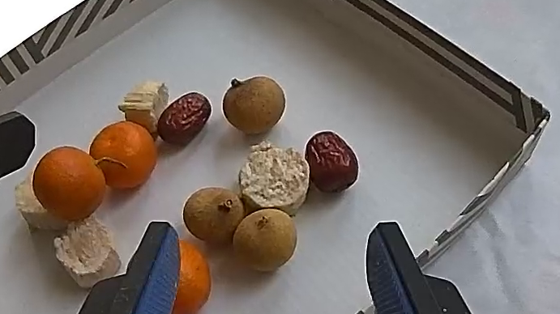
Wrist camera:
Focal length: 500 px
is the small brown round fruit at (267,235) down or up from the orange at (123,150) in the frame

down

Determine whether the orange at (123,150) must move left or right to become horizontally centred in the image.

right

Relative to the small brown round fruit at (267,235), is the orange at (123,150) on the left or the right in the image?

left

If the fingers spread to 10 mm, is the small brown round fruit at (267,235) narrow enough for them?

nope

